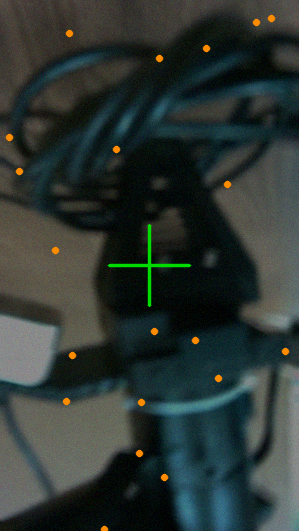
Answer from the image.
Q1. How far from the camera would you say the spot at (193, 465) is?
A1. About 18cm

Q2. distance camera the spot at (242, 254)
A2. About 17cm

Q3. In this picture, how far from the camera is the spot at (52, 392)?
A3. About 16cm

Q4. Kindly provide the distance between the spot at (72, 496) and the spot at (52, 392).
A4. About 5cm

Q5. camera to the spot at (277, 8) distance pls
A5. About 21cm

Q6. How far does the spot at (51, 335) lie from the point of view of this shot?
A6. About 16cm

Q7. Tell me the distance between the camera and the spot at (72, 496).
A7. About 17cm

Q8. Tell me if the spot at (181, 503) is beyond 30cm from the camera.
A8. No

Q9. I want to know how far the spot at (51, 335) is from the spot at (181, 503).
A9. About 9cm

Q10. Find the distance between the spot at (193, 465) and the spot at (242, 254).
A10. About 9cm

